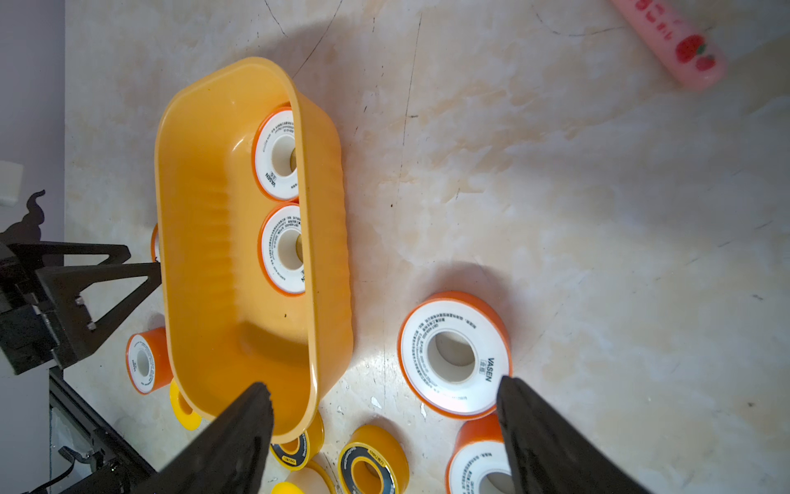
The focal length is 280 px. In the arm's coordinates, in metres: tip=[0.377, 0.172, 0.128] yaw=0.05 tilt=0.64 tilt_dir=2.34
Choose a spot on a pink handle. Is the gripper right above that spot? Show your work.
Pink handle: pixel (671, 47)
Where the gripper would land: (449, 324)
Offset right in the picture ≈ 0.106 m
Offset up in the picture ≈ 0.140 m
Picture right, in the arm's axes = (cos(yaw), sin(yaw)) = (cos(0.05), sin(0.05)) = (0.999, 0.050)
Picture up, in the arm's axes = (-sin(yaw), cos(yaw)) = (-0.050, 0.999)
Move = offset right × picture right + offset up × picture up = 0.106 × (0.999, 0.050) + 0.140 × (-0.050, 0.999) = (0.099, 0.145) m
Goal = tip + move = (0.377, 0.172) + (0.099, 0.145) = (0.476, 0.317) m
Length of the move = √(0.099² + 0.145²) = 0.176 m
Lined up (within 0.02 m)? 0.176 ≥ 0.02, so no
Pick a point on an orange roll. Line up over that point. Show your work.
Orange roll: pixel (455, 354)
Where the gripper would land: (449, 324)
Offset right in the picture ≈ -0.001 m
Offset up in the picture ≈ -0.026 m
Picture right, in the arm's axes = (cos(yaw), sin(yaw)) = (cos(0.05), sin(0.05)) = (0.999, 0.050)
Picture up, in the arm's axes = (-sin(yaw), cos(yaw)) = (-0.050, 0.999)
Move = offset right × picture right + offset up × picture up = -0.001 × (0.999, 0.050) + (-0.026) × (-0.050, 0.999) = (0.000, -0.026) m
Goal = tip + move = (0.377, 0.172) + (0.000, -0.026) = (0.377, 0.146) m
Length of the move = √(0.000² + (-0.026)²) = 0.026 m
Lined up before the move (within 0.02 m)? 0.026 ≥ 0.02, so no
